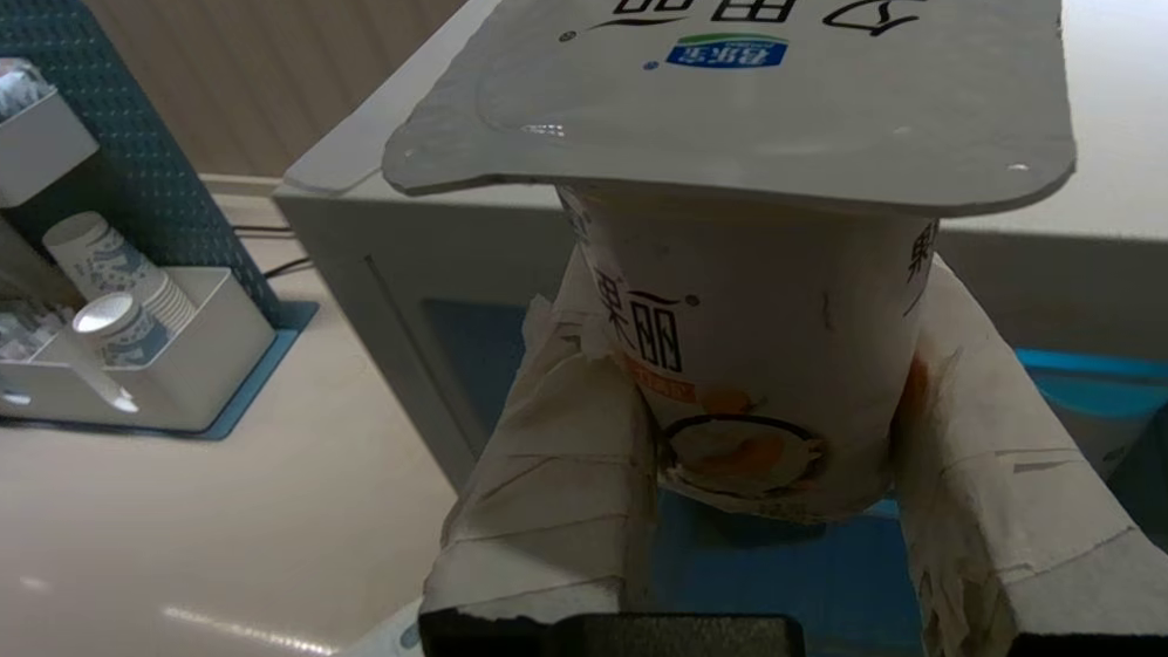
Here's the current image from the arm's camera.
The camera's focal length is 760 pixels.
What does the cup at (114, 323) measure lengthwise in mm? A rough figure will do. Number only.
74
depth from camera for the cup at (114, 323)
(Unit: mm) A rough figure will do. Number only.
699
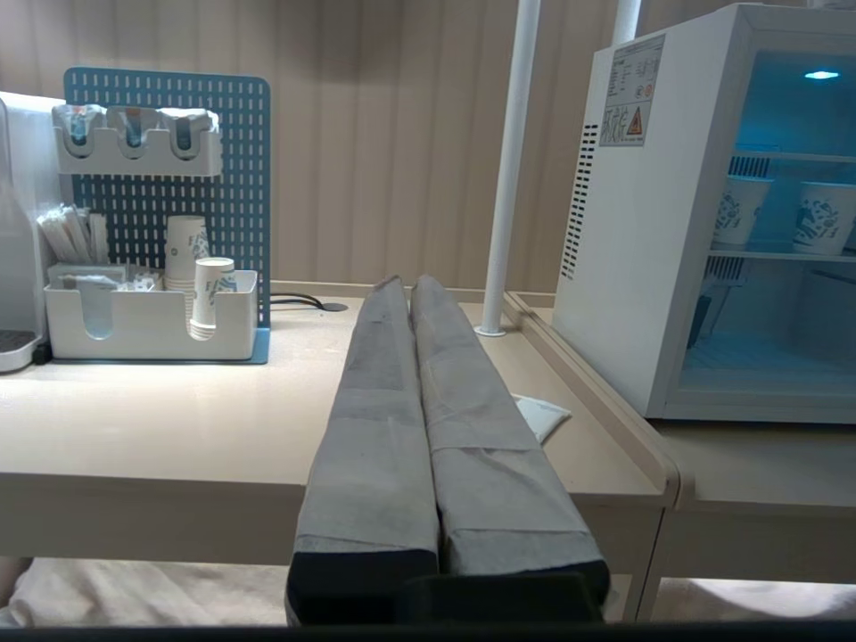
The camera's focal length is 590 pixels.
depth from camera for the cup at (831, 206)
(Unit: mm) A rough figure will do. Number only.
732
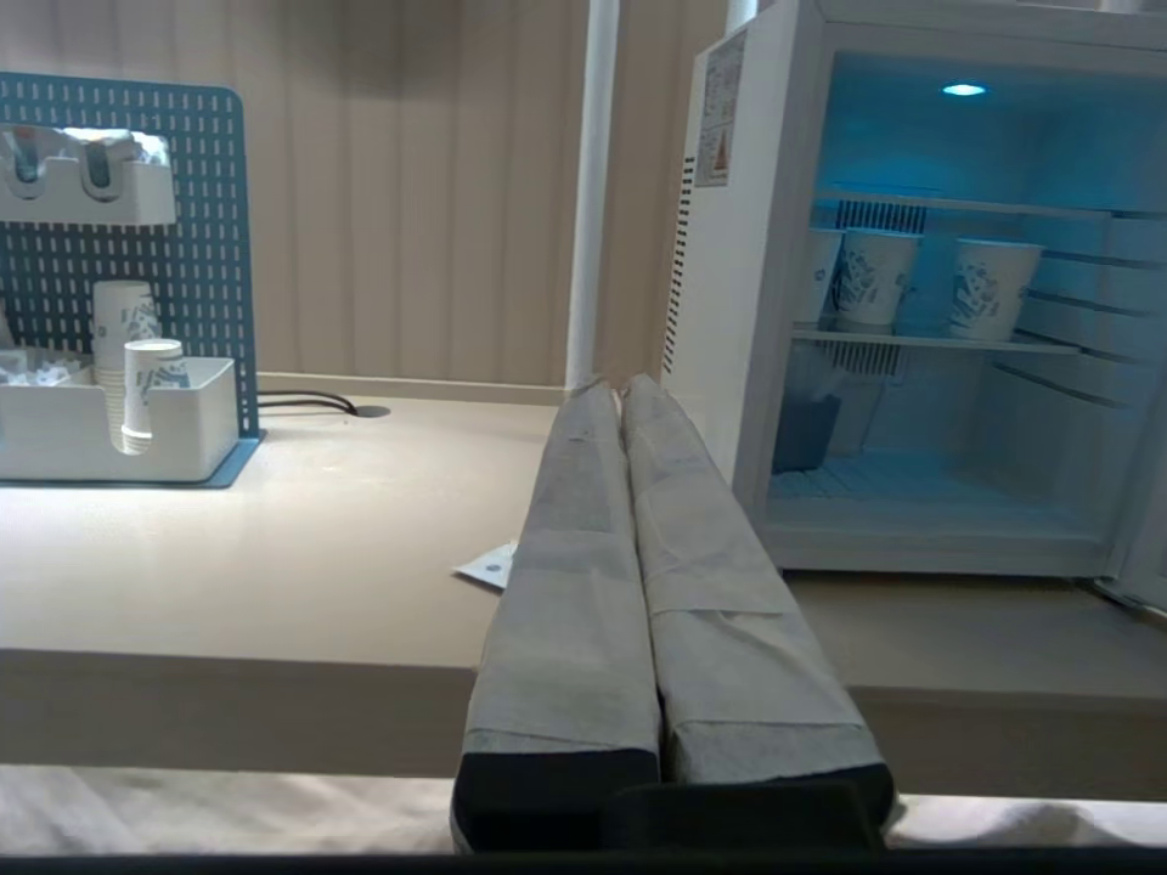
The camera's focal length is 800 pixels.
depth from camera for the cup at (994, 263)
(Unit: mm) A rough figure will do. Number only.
713
